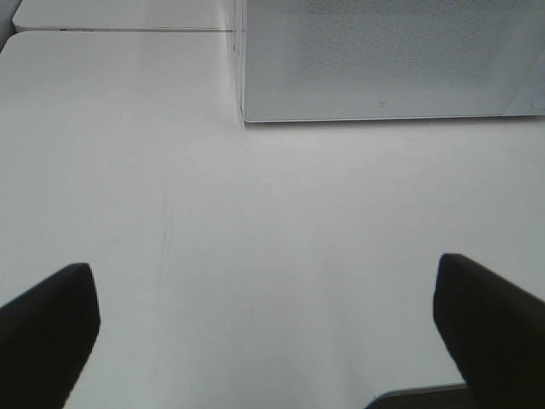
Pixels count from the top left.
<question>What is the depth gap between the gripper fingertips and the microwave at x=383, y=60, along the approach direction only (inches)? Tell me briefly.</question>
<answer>The axial distance from the jaws to the microwave at x=383, y=60 is 16.6 inches.</answer>
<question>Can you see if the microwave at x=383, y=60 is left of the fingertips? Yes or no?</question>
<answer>No.</answer>
